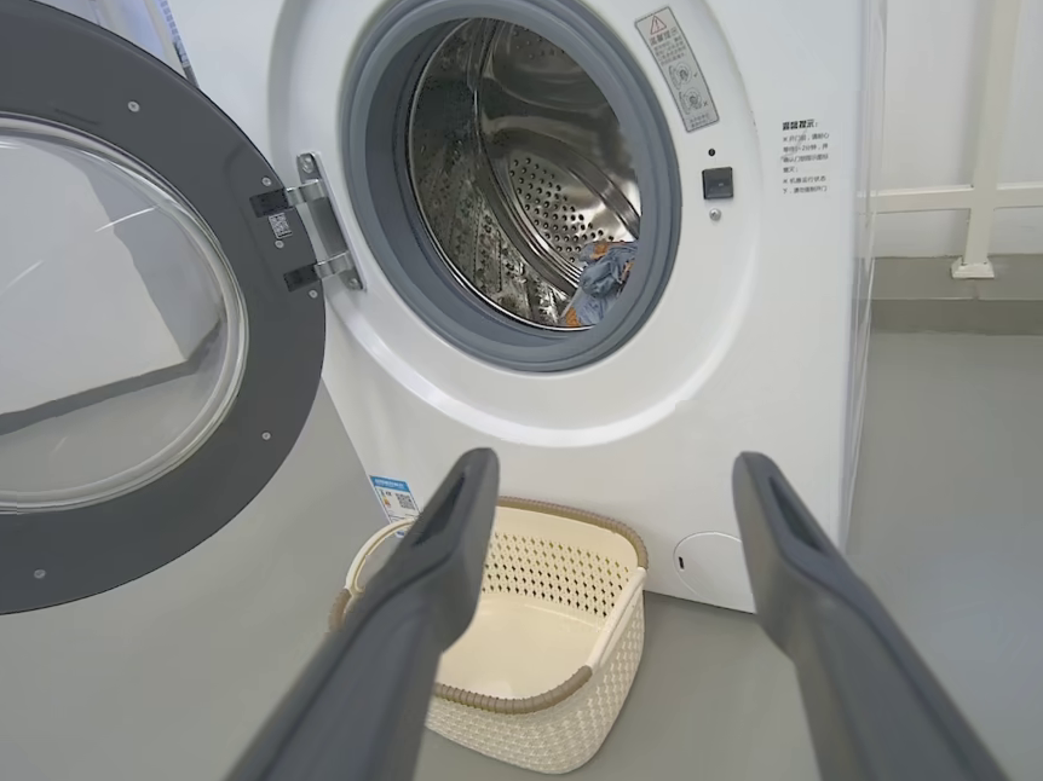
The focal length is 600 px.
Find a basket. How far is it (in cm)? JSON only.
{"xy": [541, 707], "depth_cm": 41.6}
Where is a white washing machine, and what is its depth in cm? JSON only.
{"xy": [546, 94], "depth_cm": 73.5}
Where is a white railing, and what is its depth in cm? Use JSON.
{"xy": [987, 194], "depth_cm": 101.1}
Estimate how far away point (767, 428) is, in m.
0.483
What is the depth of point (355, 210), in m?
0.560
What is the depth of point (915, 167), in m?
1.060
